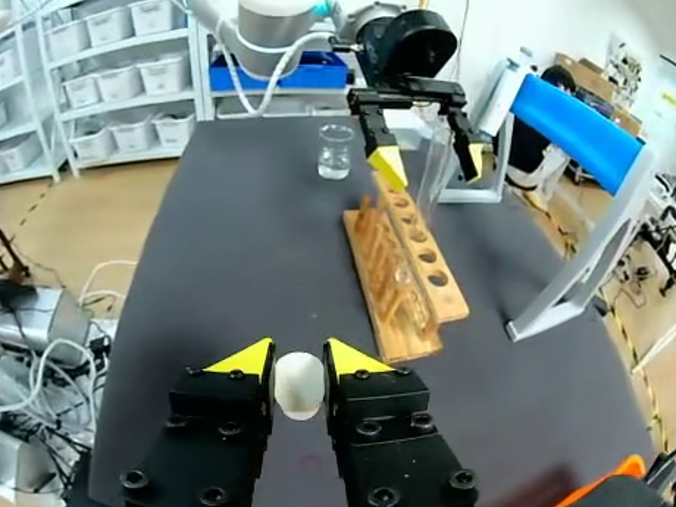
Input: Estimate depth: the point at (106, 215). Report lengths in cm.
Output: 148.9
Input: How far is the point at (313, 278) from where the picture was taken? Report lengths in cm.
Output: 39.0
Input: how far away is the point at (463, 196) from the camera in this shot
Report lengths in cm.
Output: 54.1
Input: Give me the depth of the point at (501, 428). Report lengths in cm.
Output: 26.2
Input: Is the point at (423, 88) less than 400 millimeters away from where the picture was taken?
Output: yes
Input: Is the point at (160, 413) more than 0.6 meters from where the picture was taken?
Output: no
